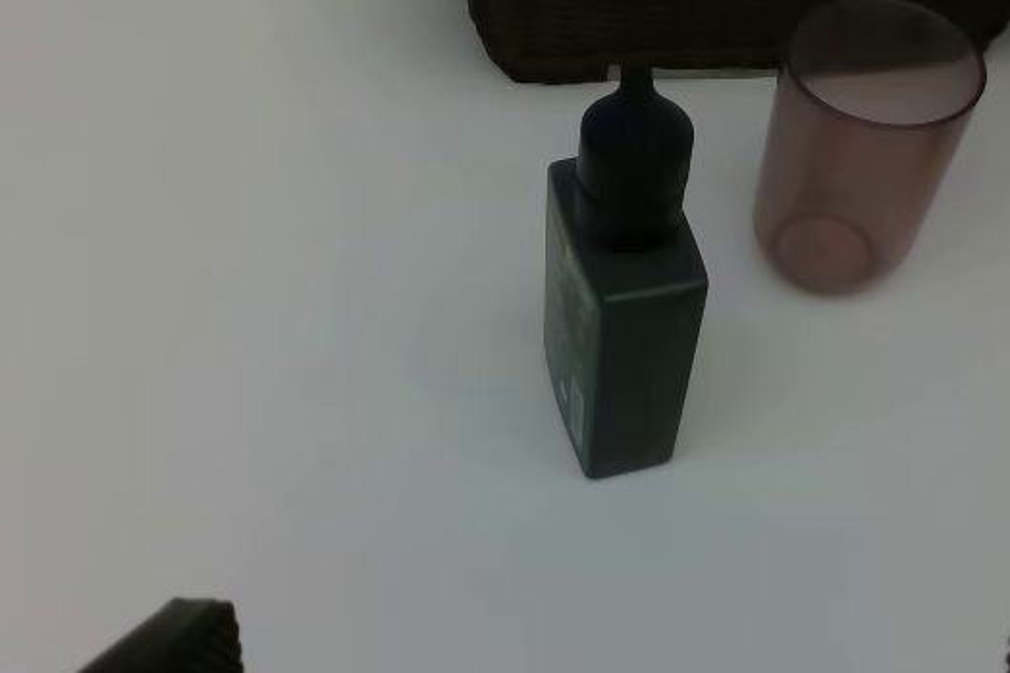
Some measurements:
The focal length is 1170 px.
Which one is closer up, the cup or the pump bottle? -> The pump bottle
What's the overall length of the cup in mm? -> About 112 mm
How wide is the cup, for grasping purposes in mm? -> About 65 mm
